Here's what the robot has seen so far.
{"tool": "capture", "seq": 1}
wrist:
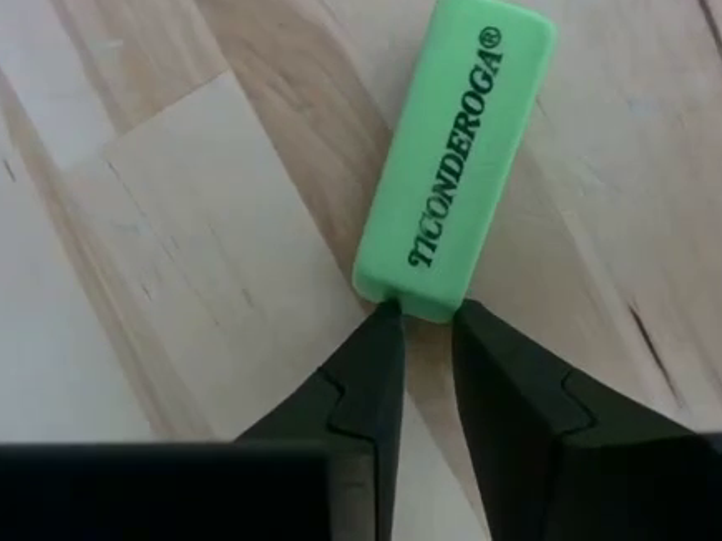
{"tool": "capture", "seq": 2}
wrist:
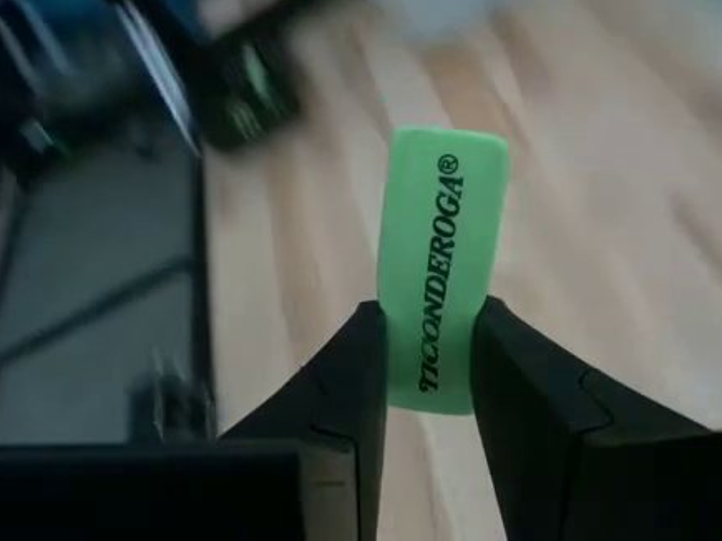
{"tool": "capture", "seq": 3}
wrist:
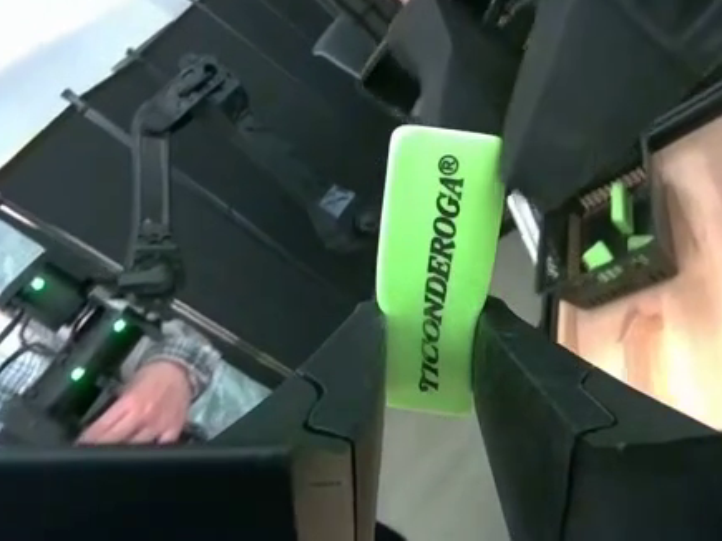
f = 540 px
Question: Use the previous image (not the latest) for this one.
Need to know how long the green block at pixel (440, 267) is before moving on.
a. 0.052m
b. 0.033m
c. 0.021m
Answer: a. 0.052m

